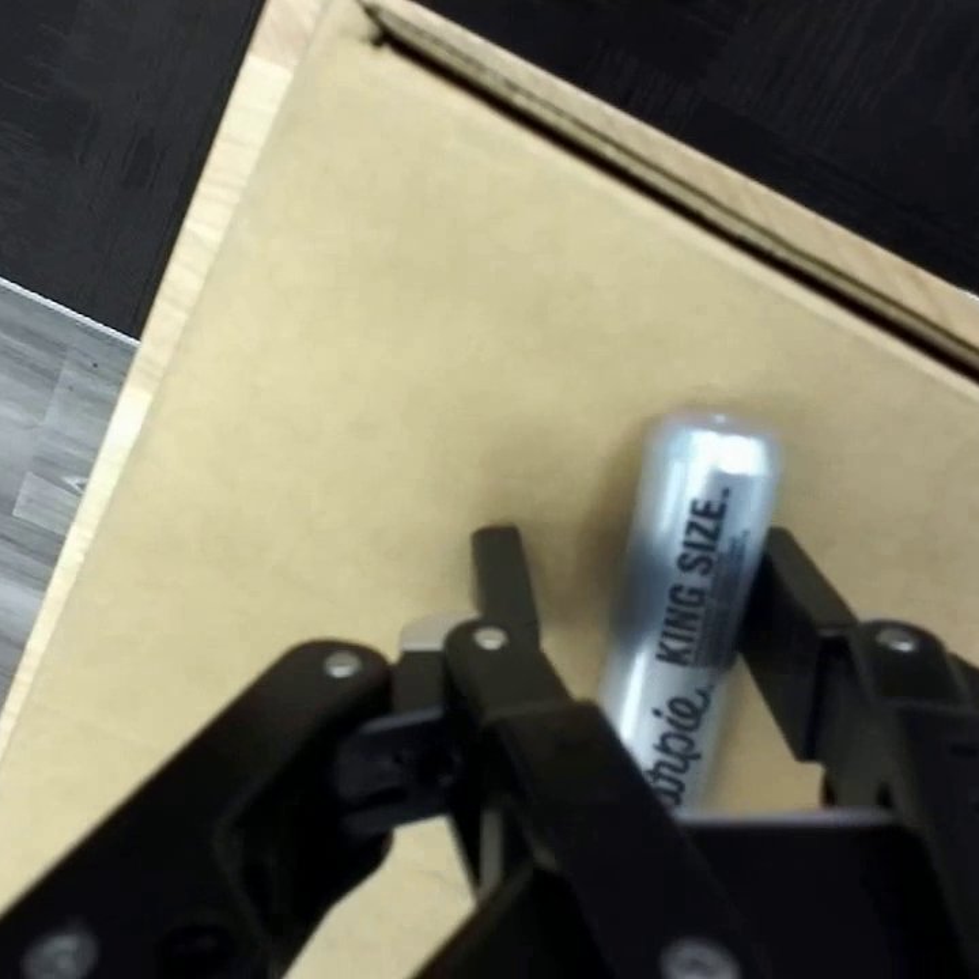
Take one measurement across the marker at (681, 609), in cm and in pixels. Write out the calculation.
Real size ~ 1.9 cm
Edges: (622, 599), (741, 620)
Apparent size = sqrt((741 - 622)**2 + (620 - 599)**2) = 121 px
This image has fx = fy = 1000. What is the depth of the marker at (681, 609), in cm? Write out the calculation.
Distance from the camera = focal length * real size / apparent size = 1000 * 1.9 / 121 = 15.7 cm
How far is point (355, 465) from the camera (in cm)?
16.7
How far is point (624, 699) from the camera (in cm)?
16.9
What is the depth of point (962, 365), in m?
0.163
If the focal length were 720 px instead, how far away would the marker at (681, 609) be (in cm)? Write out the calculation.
Distance from the camera = focal length * real size / apparent size = 720 * 1.9 / 121 = 11.3 cm
